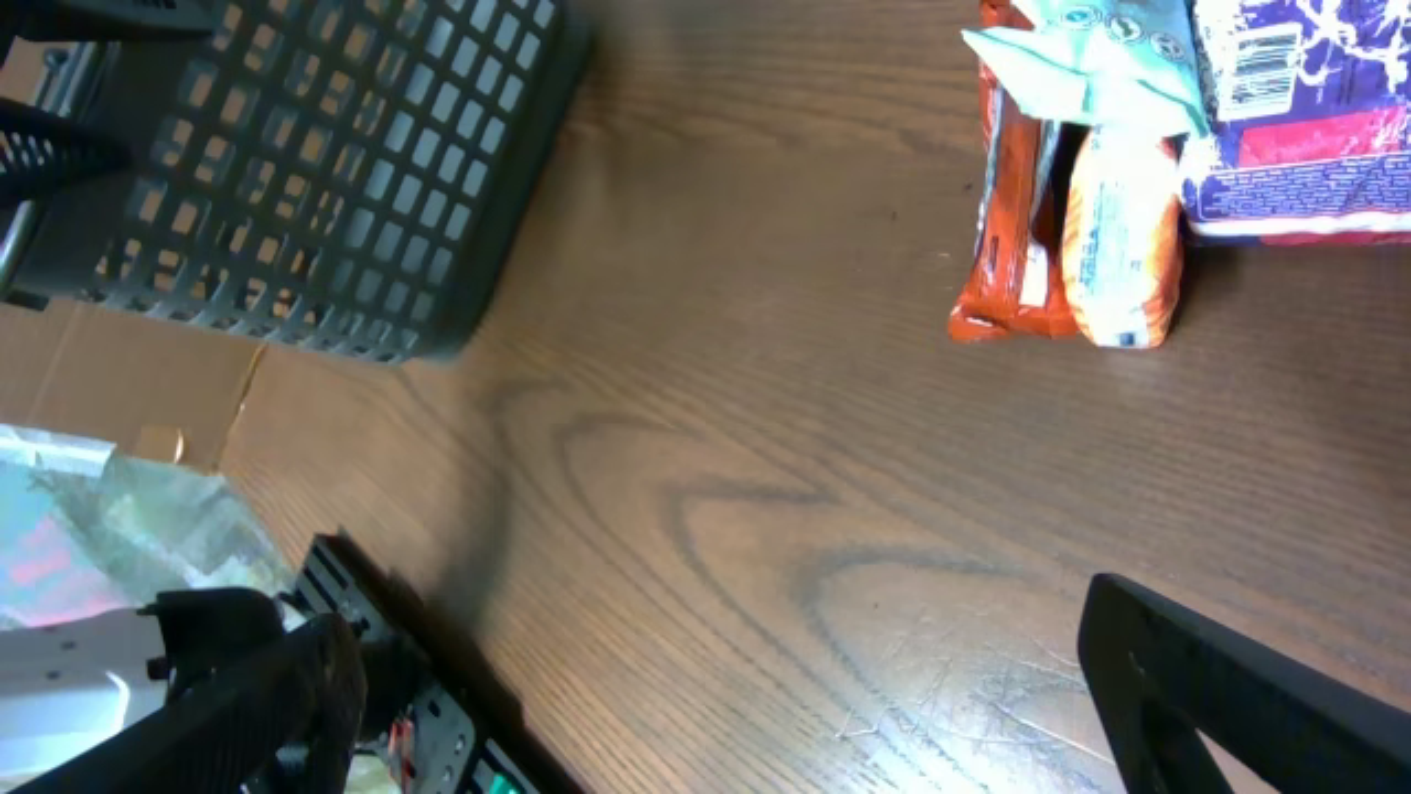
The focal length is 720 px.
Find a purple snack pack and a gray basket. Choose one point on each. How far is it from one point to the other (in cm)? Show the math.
Purple snack pack: pixel (1295, 177), depth ≈ 21.7 cm
Gray basket: pixel (345, 124), depth ≈ 45.7 cm
Offset in the image plane ≈ 42.4 cm
Depth offset = 45.7 − 21.7 = 24.0 cm
Total distance = √(offset in the image plane² + depth offset²) = √(42.4² + 24.0²) = 48.7 cm
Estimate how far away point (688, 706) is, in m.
0.358
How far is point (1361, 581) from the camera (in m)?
0.218
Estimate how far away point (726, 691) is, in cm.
34.8
